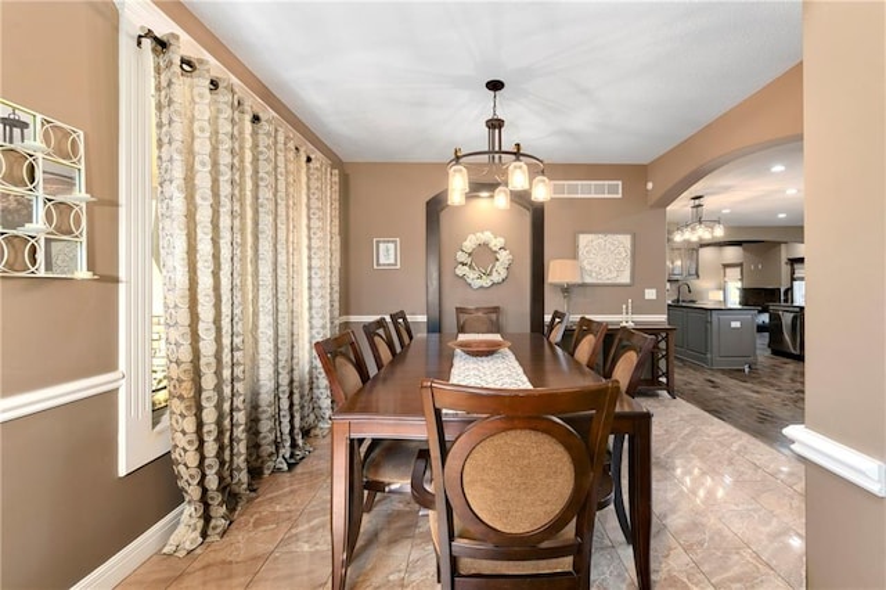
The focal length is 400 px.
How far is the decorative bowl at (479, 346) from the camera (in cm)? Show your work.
Opposite edges: (450, 344), (509, 344)
Physical span ≈ 37.7 cm
Span in the image = 509 - 450 = 59 px
Distance from the camera = focal length · physical span / span in the image = 400 · 37.7 / 59 = 255.6 cm
